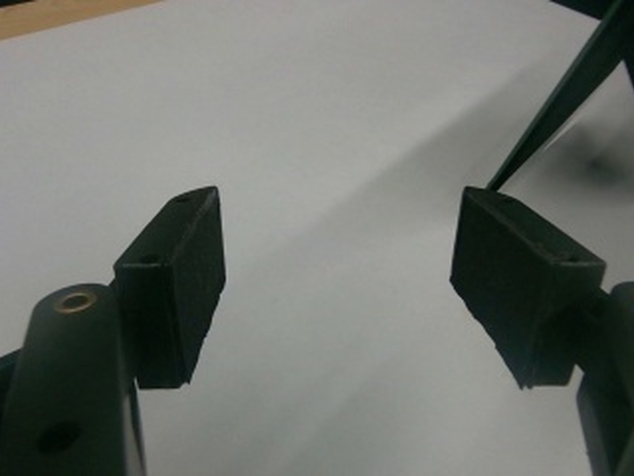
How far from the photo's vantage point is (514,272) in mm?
85

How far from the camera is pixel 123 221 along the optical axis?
208 millimetres

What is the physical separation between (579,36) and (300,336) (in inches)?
16.91

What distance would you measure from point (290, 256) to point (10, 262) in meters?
0.123

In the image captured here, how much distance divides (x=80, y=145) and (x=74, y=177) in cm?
2.6

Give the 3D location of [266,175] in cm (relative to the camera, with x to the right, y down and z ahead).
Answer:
(-2.8, -3.5, 24.0)

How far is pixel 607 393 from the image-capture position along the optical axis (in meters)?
0.066

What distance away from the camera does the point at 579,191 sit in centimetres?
26.5

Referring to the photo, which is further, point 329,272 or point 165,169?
point 165,169

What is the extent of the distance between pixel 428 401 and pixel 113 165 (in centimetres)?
19.6

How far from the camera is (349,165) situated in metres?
0.255

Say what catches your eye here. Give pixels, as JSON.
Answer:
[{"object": "slanting leg", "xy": [555, 104]}]

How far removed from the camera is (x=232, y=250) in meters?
0.205

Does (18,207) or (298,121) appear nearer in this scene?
(18,207)

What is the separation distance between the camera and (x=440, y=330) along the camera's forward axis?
0.191 meters

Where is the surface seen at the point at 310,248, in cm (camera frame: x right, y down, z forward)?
(-0.3, 0.5, 21.1)

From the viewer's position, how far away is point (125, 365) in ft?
0.210

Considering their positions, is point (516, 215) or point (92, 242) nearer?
point (516, 215)
